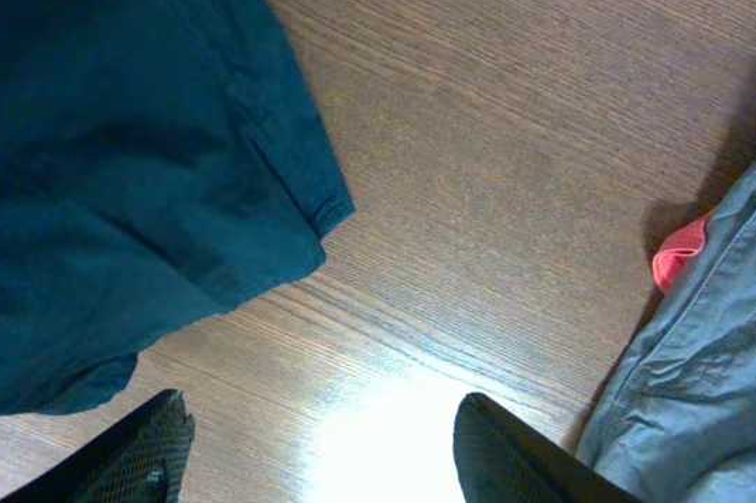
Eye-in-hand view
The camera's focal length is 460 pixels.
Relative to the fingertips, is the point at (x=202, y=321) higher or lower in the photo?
The point at (x=202, y=321) is higher in the photo.
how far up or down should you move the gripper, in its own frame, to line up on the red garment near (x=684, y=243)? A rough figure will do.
For the arm to point straight at the red garment near (x=684, y=243), its up/down shift in the gripper frame is 5 cm down.
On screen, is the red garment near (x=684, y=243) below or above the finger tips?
The red garment near (x=684, y=243) appears above the finger tips in the photo.
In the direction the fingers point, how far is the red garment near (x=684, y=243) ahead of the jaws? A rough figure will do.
Counting only the direction the gripper points, the red garment near (x=684, y=243) is ahead of the jaw tips by 20 cm.
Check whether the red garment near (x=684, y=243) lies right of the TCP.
yes
